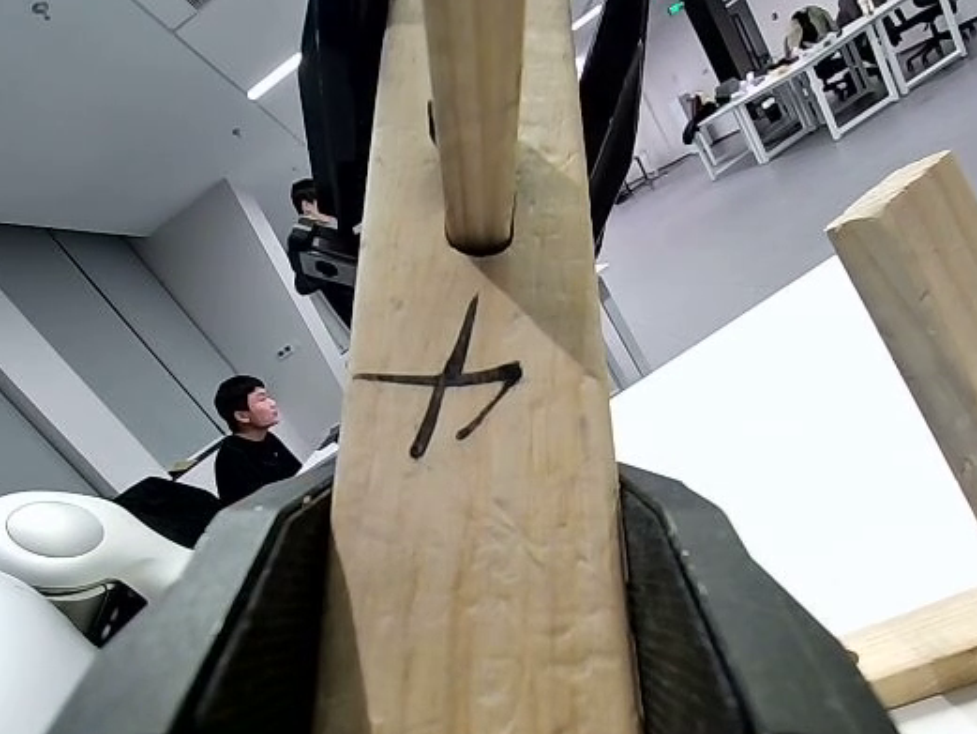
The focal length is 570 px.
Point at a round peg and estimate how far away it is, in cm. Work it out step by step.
Position in the image: (473, 104)
Endpoints: (432, 113), (518, 113)
Size in pixels = 518 − 432 = 86 px
Actual size ≈ 1.2 cm
Depth = focal length × actual size ÷ size in pixels = 570 × 1.2 ÷ 86 = 8.0 cm
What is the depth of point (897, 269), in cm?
15.9
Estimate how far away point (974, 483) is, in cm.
17.0
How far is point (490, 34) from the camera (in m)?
0.07
